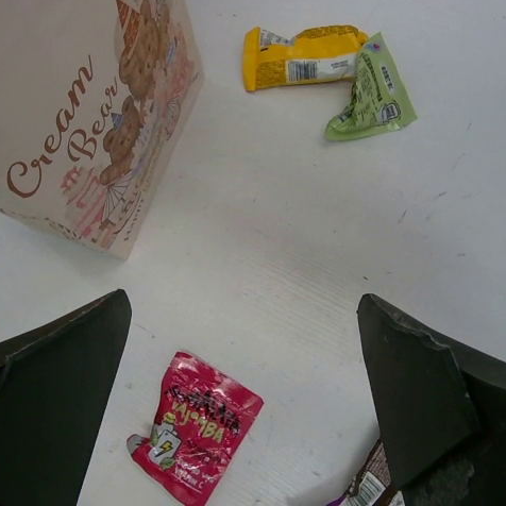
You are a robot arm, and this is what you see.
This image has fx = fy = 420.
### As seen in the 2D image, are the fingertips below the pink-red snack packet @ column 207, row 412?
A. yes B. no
B.

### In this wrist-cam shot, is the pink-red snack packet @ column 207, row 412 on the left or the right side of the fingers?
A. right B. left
B.

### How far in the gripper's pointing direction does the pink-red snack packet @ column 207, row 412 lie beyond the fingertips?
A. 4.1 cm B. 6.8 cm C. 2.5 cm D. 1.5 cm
A.

